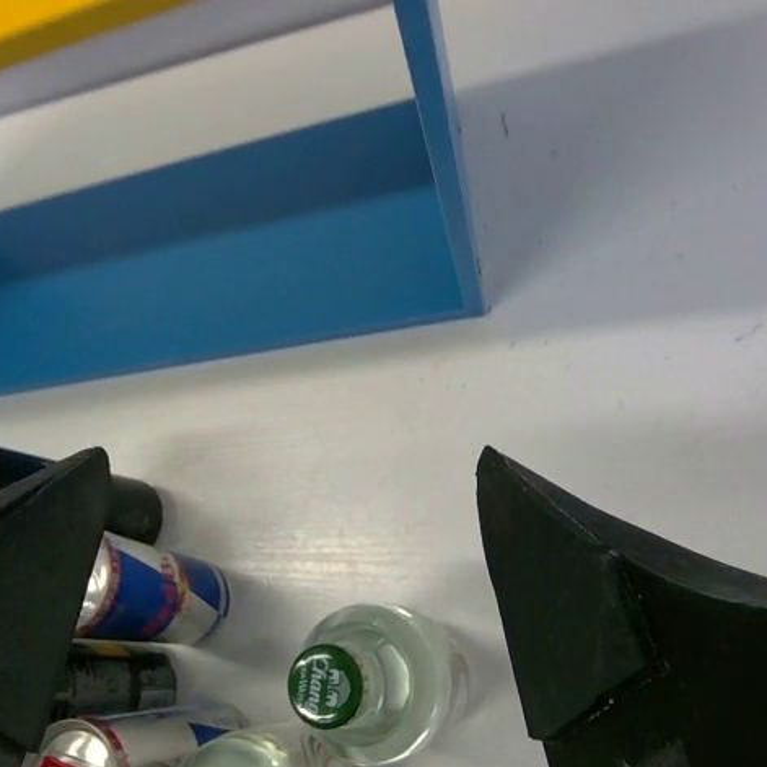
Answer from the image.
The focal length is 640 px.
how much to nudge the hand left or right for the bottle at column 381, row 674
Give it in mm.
right 31 millimeters
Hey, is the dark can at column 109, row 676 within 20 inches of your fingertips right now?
yes
